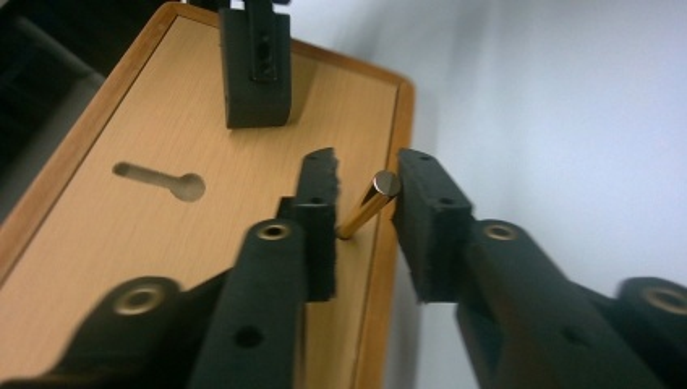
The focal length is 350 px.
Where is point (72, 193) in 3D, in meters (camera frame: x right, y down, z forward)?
(-0.090, 0.000, 0.115)

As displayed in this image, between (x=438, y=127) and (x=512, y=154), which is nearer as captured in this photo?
(x=512, y=154)

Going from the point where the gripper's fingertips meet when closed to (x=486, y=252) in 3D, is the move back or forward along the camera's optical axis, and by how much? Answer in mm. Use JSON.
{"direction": "back", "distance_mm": 38}

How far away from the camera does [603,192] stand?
13.3 centimetres

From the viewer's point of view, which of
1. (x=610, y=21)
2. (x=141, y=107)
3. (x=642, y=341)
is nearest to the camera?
(x=642, y=341)

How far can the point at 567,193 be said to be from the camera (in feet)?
0.451

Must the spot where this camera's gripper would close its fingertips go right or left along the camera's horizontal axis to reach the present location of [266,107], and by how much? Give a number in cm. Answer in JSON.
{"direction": "left", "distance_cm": 3.6}

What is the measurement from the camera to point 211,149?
0.144 m

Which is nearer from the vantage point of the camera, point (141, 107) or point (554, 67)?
point (141, 107)

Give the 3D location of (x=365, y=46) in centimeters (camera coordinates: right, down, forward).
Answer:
(1.5, -10.7, 25.2)

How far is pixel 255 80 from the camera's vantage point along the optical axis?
0.459 feet

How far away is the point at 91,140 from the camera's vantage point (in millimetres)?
129

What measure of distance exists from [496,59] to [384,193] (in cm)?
13.8

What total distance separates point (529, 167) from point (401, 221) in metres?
0.082

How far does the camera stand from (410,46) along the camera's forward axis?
22.9cm

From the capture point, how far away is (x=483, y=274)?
0.069 meters

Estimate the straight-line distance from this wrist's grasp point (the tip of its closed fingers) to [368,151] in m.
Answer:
0.058

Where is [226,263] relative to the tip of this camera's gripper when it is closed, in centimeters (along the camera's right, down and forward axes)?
(-4.3, 2.7, 0.6)

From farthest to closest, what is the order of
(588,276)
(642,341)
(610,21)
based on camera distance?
(610,21), (588,276), (642,341)

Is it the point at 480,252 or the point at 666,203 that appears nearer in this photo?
the point at 480,252

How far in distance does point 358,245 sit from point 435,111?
96 mm

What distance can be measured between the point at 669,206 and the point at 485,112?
8.2 cm

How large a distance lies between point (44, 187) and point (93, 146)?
25 mm

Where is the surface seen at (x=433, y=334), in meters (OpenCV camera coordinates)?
(0.034, 0.053, 0.133)

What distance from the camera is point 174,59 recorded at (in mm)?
158

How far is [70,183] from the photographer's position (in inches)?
4.59

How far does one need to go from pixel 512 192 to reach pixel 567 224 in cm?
2.4
